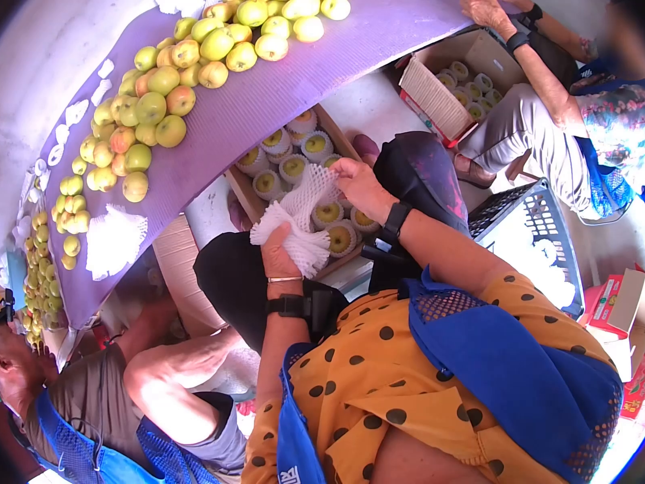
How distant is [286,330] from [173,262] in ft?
1.542

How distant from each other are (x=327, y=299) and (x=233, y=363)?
0.700m

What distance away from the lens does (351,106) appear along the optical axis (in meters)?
0.785

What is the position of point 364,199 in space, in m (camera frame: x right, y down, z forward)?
(0.062, -0.063, 0.363)

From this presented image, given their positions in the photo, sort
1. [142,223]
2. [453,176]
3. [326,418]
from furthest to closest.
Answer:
[142,223] > [453,176] > [326,418]

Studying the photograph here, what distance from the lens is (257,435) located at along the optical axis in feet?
0.744

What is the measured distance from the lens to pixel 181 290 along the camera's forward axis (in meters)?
0.614

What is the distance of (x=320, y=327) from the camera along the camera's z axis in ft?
1.273

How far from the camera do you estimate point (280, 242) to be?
39.0cm

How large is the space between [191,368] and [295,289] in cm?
31.2

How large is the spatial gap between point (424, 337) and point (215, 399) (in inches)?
22.53

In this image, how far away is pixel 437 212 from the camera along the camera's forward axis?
1.159ft

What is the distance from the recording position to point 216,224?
85.2cm

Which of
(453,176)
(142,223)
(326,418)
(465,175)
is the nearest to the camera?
(326,418)

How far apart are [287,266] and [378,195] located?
17.9cm

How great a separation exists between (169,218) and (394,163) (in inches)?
16.67

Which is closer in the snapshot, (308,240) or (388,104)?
(308,240)

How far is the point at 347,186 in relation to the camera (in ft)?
1.218

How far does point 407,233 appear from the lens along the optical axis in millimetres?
346

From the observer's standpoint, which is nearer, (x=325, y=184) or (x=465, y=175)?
(x=325, y=184)

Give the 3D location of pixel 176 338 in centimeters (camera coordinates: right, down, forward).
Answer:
(-54.6, 36.5, 76.1)

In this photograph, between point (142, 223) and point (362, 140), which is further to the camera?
point (362, 140)

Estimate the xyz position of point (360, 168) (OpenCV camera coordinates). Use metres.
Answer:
(0.060, -0.114, 0.374)
